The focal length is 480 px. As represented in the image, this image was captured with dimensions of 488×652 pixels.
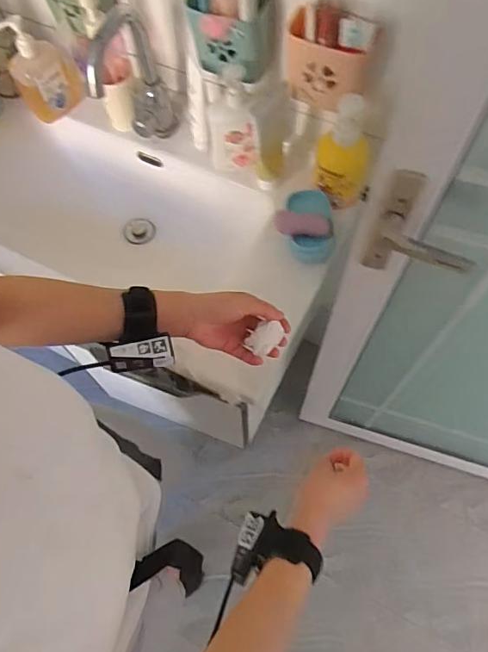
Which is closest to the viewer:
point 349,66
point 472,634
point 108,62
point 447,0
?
point 447,0

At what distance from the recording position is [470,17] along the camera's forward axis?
1.965ft

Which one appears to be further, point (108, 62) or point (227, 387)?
point (108, 62)

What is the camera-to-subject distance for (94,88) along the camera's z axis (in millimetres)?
703

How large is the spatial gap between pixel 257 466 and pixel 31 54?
1112mm

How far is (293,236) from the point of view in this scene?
758 mm

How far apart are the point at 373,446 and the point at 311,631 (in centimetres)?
51.2

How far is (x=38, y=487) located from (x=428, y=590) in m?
1.28

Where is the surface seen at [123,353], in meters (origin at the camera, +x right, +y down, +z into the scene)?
(-0.128, 0.030, 0.506)

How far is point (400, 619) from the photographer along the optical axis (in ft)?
3.95

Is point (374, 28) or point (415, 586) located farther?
point (415, 586)

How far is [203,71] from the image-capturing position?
79.7cm

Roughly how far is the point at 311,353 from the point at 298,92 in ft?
2.79

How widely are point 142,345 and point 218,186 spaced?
0.53 meters

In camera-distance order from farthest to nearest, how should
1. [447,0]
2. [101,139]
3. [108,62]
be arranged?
1. [101,139]
2. [108,62]
3. [447,0]

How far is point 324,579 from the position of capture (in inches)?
49.16

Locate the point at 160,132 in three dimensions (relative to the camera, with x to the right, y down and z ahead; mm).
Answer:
(-157, -360, 911)

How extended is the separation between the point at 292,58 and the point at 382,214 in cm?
28.6

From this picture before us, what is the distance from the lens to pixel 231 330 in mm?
580

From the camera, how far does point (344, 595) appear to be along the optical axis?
1.23 metres

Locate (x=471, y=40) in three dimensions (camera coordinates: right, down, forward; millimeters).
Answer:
(286, -359, 630)

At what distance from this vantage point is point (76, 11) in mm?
819
